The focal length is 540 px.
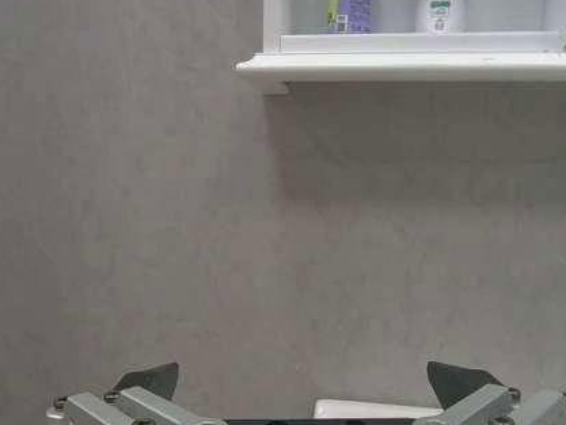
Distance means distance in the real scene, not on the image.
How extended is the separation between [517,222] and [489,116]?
12.2cm

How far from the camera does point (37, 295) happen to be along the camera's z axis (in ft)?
2.32

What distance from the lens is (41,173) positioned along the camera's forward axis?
0.69 meters

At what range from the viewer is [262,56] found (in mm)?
519

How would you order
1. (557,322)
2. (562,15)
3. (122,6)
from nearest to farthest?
1. (562,15)
2. (557,322)
3. (122,6)

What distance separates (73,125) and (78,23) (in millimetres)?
124

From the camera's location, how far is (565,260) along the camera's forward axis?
59.5 cm

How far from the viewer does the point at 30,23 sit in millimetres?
680

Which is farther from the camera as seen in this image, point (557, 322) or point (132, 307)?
point (132, 307)

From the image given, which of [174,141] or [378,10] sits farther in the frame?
[174,141]

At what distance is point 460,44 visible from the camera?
50.2cm

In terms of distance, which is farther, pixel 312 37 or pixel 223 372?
pixel 223 372

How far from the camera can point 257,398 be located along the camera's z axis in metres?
0.67

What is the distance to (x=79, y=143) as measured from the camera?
0.68 m

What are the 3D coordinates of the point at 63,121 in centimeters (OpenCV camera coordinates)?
(-28.0, -11.5, 68.3)

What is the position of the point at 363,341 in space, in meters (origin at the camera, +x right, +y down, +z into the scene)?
(0.097, 0.157, 0.640)

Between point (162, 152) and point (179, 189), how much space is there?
5.0cm

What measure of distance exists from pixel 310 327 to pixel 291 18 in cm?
35.6

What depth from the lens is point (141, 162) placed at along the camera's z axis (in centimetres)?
67.0

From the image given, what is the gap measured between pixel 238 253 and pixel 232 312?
0.252ft

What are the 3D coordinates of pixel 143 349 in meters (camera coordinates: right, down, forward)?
(-0.184, 0.181, 0.690)

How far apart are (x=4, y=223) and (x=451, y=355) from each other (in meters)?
0.60

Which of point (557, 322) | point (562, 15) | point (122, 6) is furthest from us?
point (122, 6)
